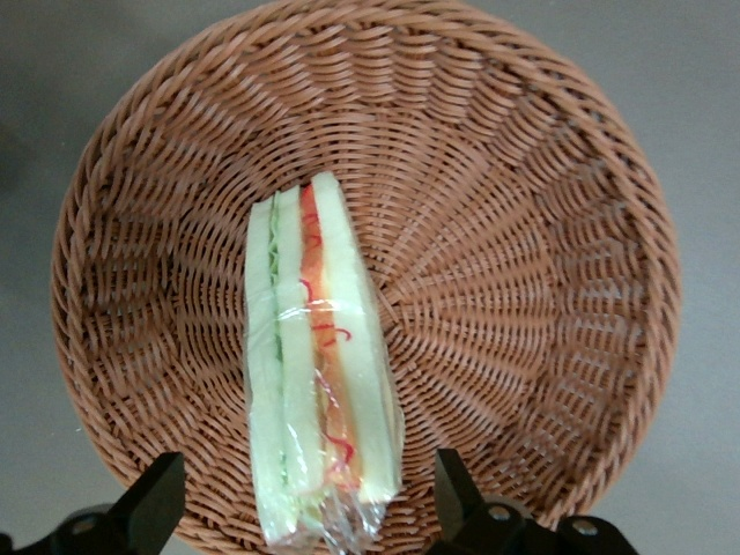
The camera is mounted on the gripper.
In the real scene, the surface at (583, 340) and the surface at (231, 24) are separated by 22.5 cm, point to point.
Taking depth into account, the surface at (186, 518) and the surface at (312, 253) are 15.7 cm apart.
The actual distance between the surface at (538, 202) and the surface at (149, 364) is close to 22.7 cm.
